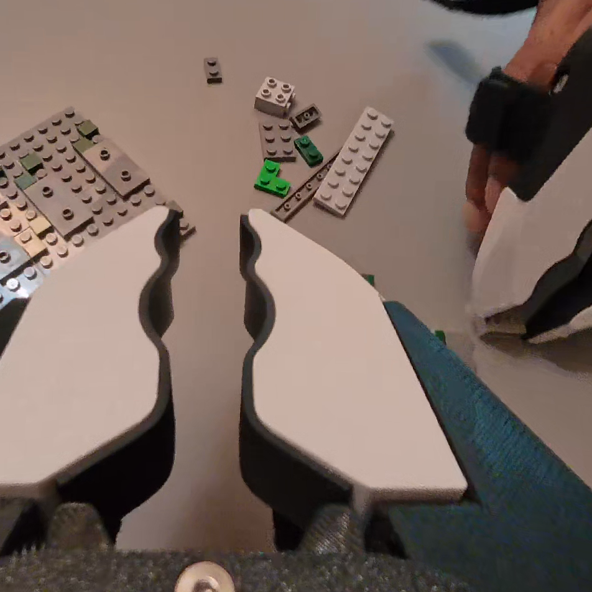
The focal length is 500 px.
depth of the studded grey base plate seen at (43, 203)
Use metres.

I'd estimate 0.206 metres.

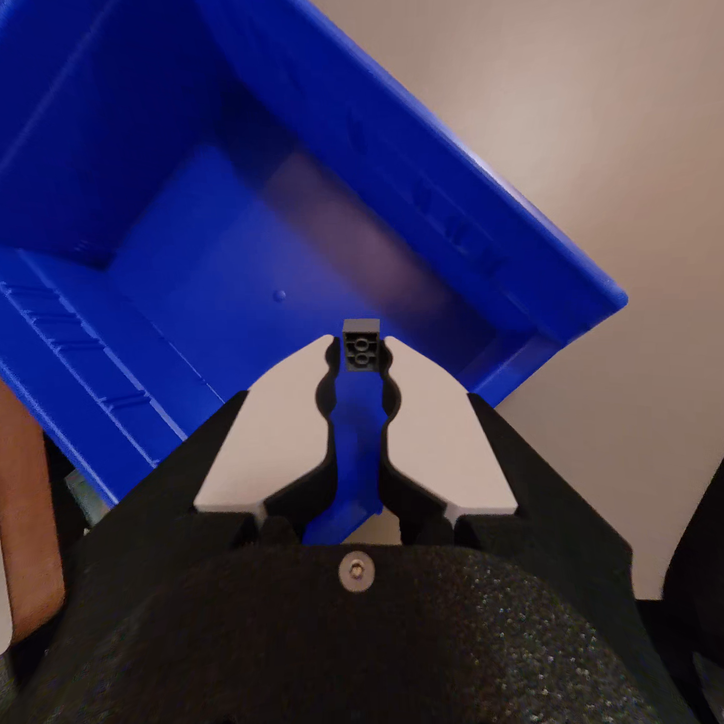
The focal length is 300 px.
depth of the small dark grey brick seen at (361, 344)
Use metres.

I'd estimate 0.141 metres.

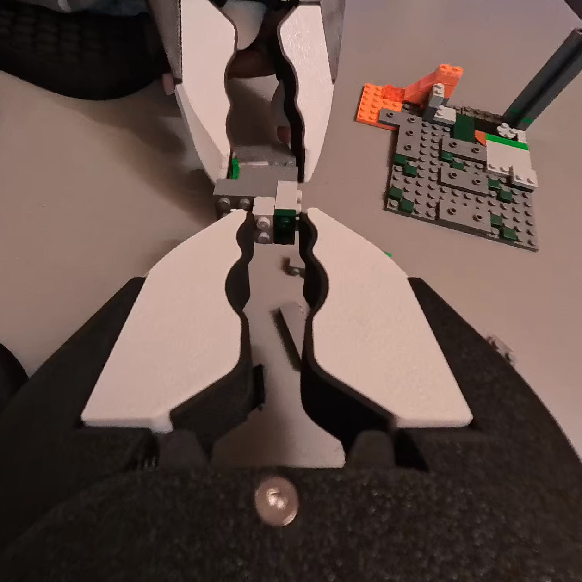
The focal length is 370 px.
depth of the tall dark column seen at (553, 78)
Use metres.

I'd estimate 0.249 metres.

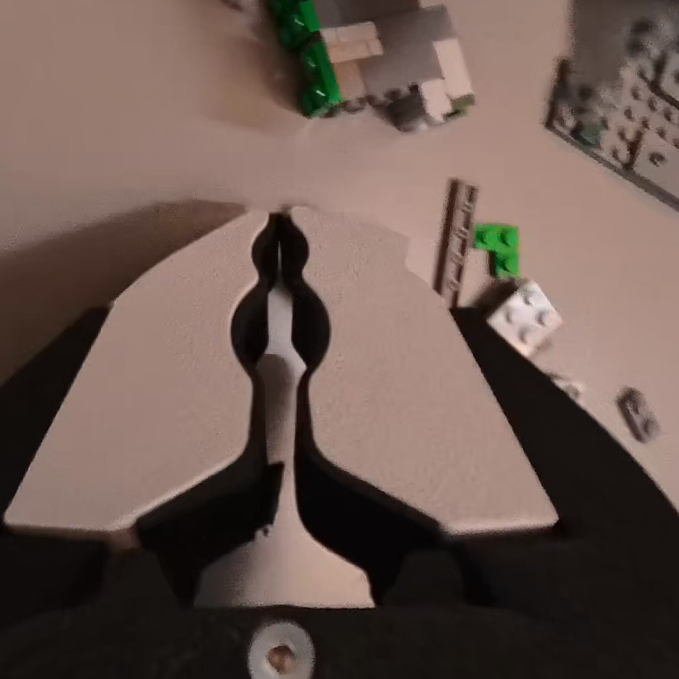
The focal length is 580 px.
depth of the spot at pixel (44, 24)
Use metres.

I'd estimate 0.124 metres.

